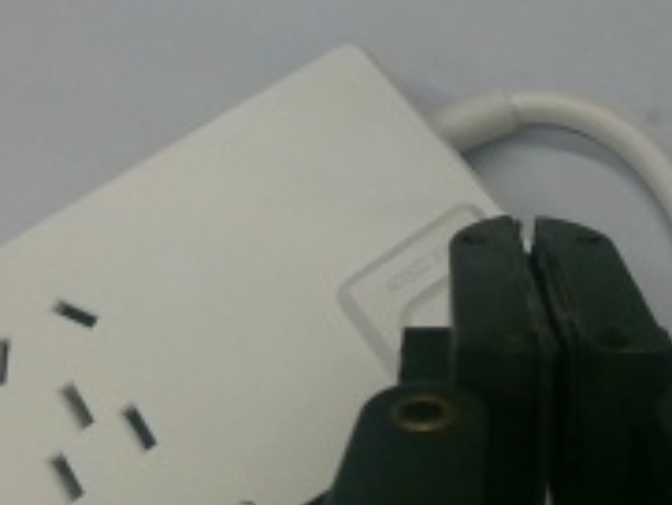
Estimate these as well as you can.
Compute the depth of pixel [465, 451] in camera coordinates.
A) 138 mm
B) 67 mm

B

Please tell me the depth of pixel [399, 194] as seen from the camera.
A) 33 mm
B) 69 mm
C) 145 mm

C

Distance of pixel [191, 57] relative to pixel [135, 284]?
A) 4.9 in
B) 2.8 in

B

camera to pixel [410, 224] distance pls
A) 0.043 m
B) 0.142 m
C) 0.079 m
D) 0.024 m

B

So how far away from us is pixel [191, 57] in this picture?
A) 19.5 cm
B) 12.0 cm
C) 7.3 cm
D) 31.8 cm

A

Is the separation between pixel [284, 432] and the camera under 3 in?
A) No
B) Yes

A

